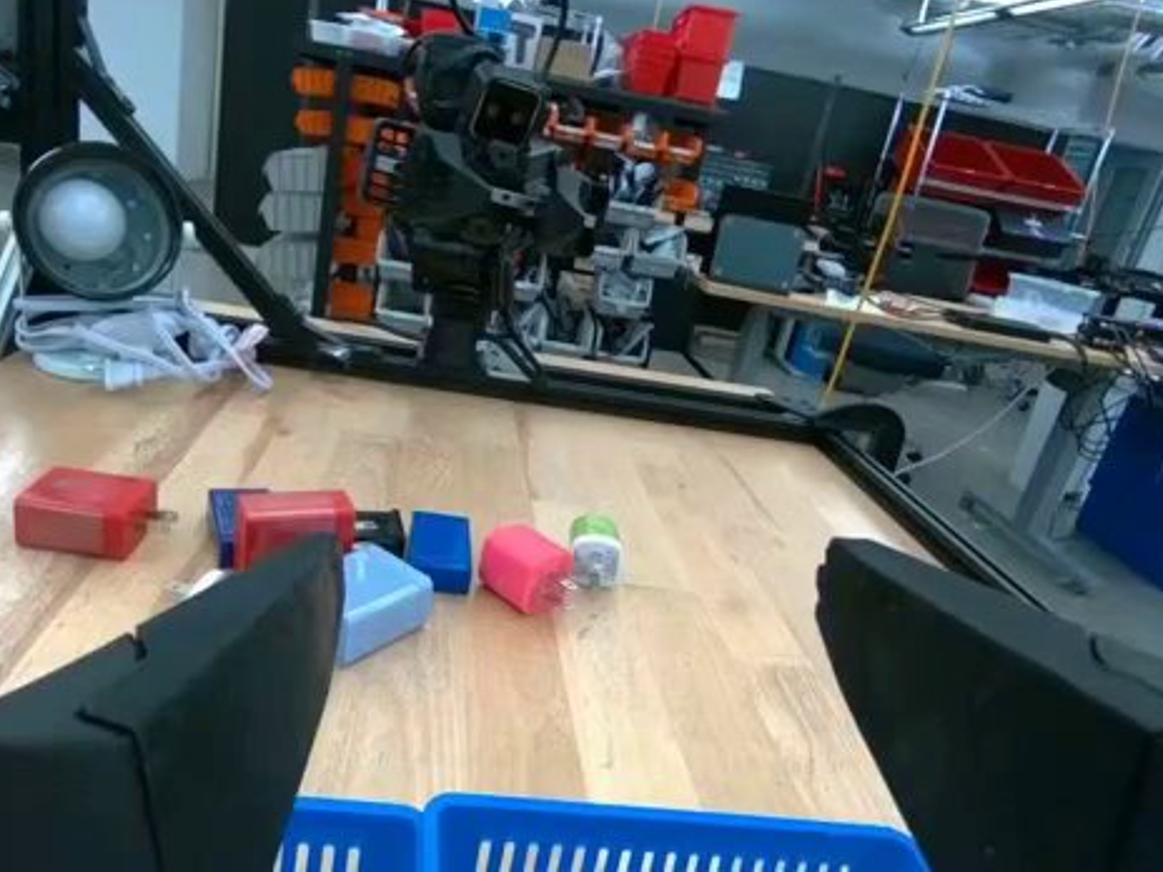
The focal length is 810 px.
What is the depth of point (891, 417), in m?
0.789
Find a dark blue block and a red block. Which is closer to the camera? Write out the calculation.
Dark blue block: at (439, 532), depth ≈ 46.4 cm
Red block: at (83, 509), depth ≈ 40.5 cm
Depths: 40.5 < 46.4
Answer: red block
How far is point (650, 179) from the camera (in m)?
2.285
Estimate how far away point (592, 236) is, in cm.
61.4
